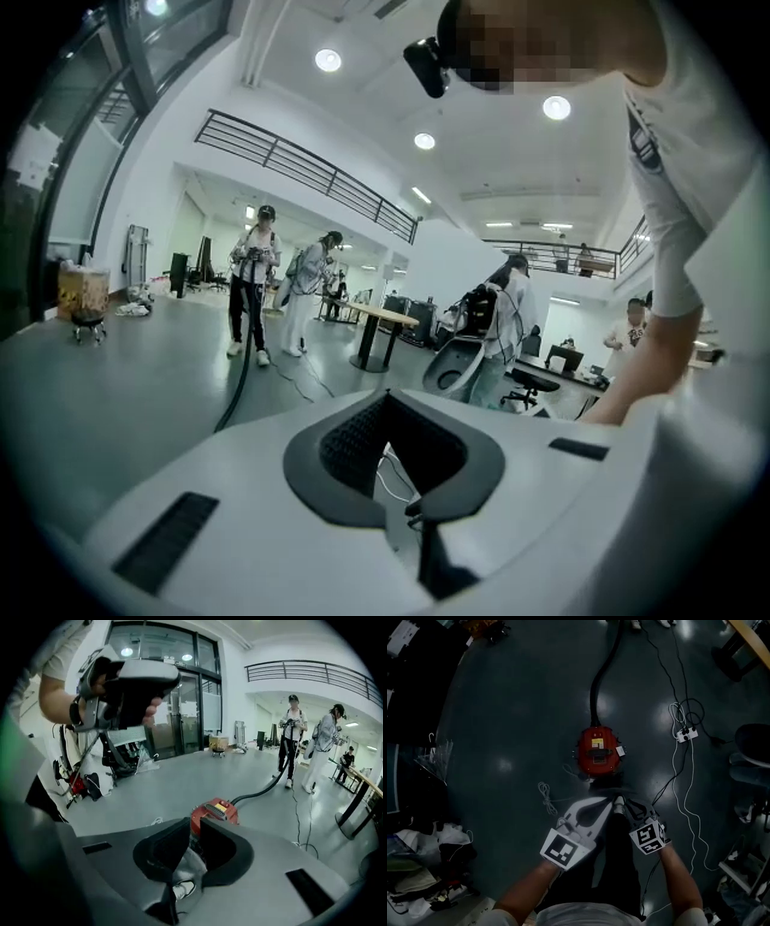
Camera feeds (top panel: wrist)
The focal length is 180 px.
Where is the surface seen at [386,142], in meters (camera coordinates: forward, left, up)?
(4.470, 0.007, 4.966)

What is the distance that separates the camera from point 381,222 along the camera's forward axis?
5410 mm

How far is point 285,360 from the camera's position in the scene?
1.87m

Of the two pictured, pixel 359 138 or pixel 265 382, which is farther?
pixel 359 138

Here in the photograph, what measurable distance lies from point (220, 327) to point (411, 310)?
3950 millimetres

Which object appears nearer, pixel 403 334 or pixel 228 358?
pixel 228 358

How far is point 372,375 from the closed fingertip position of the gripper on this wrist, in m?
2.20

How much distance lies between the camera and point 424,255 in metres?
5.46

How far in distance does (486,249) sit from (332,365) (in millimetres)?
4361

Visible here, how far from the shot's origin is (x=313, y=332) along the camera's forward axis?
3.27 meters

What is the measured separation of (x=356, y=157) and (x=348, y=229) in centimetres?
221.3

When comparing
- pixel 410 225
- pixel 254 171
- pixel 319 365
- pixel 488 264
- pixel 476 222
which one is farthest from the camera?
pixel 476 222

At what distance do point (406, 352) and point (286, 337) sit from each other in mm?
2312

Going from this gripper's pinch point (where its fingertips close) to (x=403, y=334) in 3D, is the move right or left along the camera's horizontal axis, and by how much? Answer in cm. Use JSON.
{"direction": "right", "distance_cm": 45.7}

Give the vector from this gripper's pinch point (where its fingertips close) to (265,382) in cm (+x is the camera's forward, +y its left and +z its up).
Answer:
(120.9, 104.1, -62.4)

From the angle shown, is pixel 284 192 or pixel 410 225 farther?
pixel 410 225

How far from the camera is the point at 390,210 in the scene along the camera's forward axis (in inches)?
205.52

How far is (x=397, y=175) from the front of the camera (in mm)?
5387

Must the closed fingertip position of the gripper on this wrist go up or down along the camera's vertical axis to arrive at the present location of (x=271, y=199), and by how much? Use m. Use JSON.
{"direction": "up", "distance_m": 2.374}

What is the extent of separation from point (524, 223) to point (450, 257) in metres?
5.67

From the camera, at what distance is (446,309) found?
15.113 feet

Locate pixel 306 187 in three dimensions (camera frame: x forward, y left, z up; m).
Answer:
(3.482, 1.792, 2.647)

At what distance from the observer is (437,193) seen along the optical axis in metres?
6.49

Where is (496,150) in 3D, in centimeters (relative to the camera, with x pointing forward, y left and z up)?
(406.9, -341.4, 479.4)

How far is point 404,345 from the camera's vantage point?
4.17 m

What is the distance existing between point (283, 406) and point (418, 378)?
1781mm

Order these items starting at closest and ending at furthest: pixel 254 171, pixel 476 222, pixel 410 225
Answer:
1. pixel 254 171
2. pixel 410 225
3. pixel 476 222
